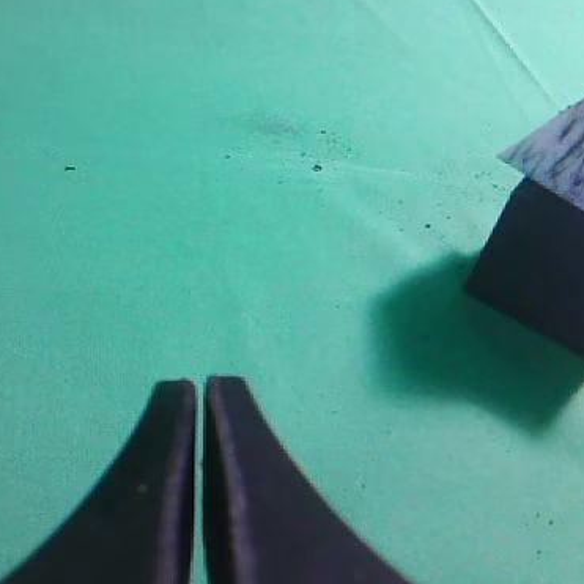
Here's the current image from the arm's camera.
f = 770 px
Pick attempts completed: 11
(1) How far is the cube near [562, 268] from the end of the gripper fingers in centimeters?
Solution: 24.2cm.
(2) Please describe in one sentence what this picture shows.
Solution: The picture shows a green surface scattered with small dark specks, with dark gripper fingers at the bottom edge and a partly visible dark, box-like object with a pale, dark-streaked top at the right.
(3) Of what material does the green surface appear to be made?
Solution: Fabric or a similar sheet material
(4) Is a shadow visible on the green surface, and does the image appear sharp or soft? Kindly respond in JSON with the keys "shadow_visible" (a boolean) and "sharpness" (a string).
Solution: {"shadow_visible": true, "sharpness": "soft"}
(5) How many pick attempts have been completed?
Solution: 11 pick attempts
